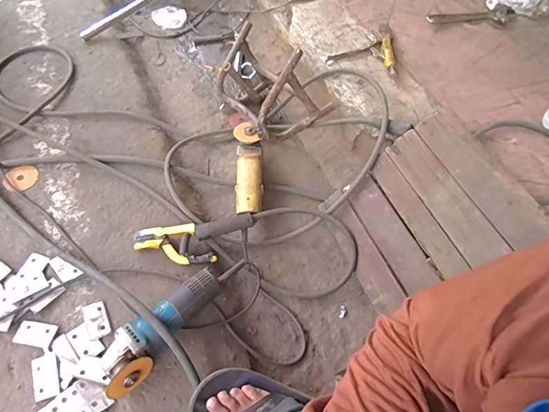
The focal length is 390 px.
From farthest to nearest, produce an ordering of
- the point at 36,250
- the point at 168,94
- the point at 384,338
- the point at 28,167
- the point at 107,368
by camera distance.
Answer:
the point at 168,94
the point at 28,167
the point at 36,250
the point at 107,368
the point at 384,338

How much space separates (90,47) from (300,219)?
840mm

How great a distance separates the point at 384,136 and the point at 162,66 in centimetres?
76.3

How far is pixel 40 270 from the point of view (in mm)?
764

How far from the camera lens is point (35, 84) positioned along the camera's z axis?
3.522ft

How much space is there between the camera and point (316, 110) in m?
0.972

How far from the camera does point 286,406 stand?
0.611 m

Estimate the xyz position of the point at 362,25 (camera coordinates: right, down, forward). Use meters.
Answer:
(0.251, -0.514, 1.126)

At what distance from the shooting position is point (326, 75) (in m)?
1.038

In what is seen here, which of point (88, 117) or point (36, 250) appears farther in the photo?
point (88, 117)

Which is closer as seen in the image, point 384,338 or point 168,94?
point 384,338

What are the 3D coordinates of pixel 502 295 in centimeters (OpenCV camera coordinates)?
(13.3, 5.2, 22.8)

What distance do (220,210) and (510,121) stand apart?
0.702m

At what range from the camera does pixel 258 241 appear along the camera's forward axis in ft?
2.986

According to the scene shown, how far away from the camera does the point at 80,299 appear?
2.448ft

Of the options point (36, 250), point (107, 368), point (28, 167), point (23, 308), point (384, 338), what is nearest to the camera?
point (384, 338)

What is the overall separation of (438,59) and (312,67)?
0.325 metres

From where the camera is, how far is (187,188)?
94.9cm

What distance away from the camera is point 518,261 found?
0.224 meters

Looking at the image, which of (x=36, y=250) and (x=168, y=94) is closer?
(x=36, y=250)

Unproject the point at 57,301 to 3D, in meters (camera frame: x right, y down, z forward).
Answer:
(-0.418, 0.184, 0.739)

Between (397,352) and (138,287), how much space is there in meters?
0.578

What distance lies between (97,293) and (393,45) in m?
0.943
